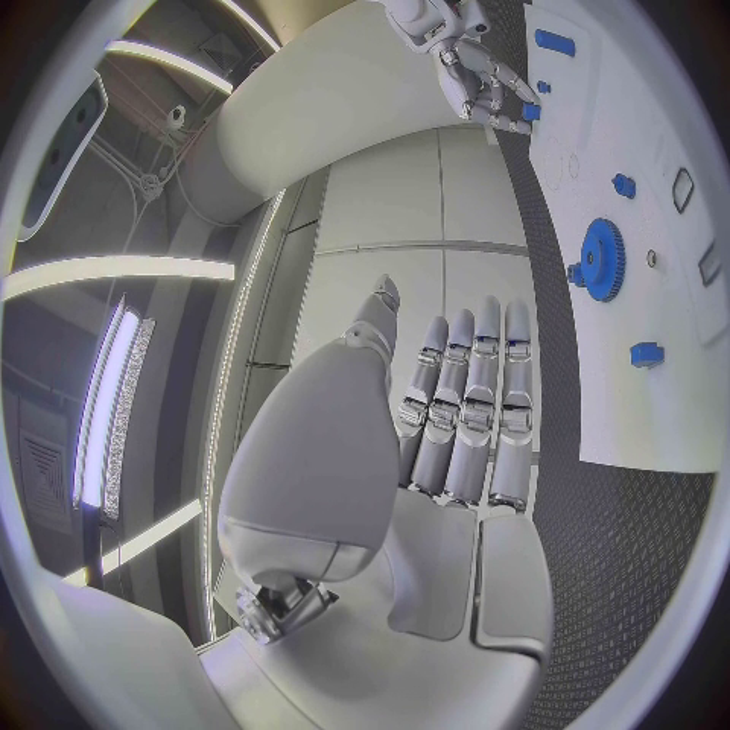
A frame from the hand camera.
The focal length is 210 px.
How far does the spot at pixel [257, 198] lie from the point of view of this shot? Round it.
5 feet
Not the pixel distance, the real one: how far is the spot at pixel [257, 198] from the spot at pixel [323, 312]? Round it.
5 feet
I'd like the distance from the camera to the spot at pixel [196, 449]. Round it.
4 feet
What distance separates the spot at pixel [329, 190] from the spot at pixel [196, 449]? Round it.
7 feet
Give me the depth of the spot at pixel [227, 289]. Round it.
5 feet
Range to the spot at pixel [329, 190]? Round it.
4 feet
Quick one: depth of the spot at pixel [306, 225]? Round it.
6 feet
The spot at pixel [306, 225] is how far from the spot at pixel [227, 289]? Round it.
3 feet
